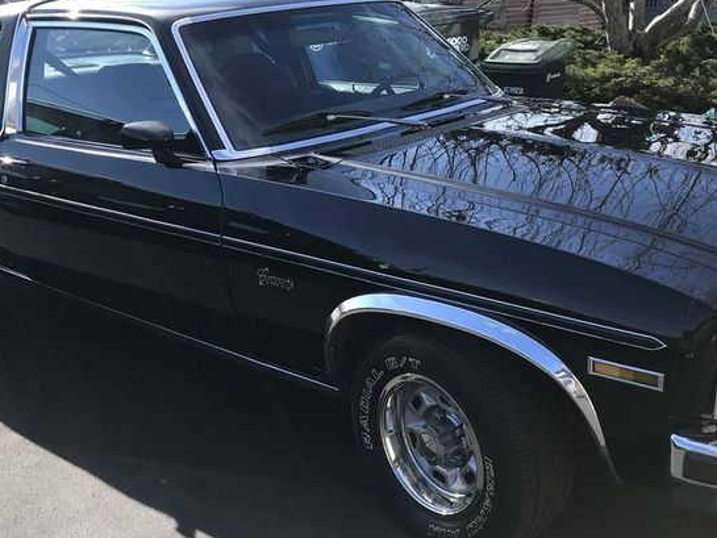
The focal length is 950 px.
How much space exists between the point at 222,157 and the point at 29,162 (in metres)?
1.16

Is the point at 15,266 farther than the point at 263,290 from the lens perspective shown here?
Yes

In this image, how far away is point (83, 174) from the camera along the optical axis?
13.0ft

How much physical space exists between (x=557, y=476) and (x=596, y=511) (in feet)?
2.33

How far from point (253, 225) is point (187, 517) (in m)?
1.12

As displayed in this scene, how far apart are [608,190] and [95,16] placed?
233 centimetres

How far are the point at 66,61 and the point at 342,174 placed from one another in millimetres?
1648

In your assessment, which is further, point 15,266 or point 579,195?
point 15,266

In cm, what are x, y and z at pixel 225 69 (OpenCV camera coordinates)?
(-52, -79, 373)

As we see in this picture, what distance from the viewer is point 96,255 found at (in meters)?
4.04

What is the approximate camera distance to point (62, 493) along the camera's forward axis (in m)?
3.70

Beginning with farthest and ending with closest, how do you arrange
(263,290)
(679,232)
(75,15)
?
(75,15) > (263,290) > (679,232)

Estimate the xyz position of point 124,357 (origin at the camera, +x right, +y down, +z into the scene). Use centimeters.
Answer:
(-120, 45, 488)

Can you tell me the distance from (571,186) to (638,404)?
0.88 metres

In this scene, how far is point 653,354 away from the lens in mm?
2513

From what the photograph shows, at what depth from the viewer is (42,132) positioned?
13.9 feet

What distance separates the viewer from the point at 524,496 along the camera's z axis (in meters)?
2.85

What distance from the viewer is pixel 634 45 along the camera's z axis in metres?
12.2

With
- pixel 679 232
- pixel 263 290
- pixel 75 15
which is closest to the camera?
pixel 679 232

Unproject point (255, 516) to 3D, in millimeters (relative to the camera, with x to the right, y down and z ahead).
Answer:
(-379, 915, 3507)

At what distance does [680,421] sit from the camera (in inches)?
101

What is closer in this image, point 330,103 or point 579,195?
point 579,195

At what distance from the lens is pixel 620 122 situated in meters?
4.04
